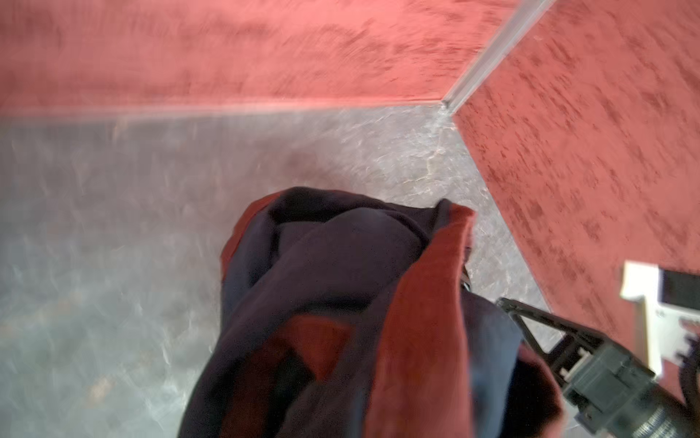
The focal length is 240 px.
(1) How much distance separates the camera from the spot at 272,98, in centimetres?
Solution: approximately 48.1 cm
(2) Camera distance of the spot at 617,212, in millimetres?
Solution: approximately 450 mm
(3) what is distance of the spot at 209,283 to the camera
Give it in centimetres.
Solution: approximately 33.5 cm
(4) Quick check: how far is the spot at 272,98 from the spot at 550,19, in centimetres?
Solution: approximately 56.3 cm
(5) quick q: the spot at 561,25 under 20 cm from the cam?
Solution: no
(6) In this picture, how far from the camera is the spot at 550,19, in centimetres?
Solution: approximately 47.7 cm
